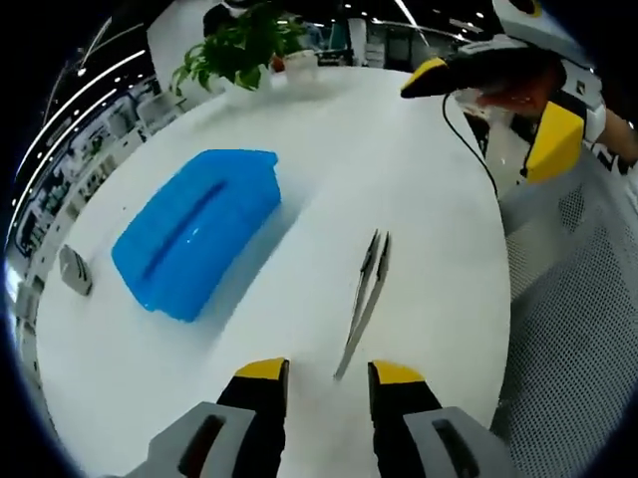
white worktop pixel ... (429, 229)
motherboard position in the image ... No motherboard visible.
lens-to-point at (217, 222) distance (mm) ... 140
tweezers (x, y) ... (373, 294)
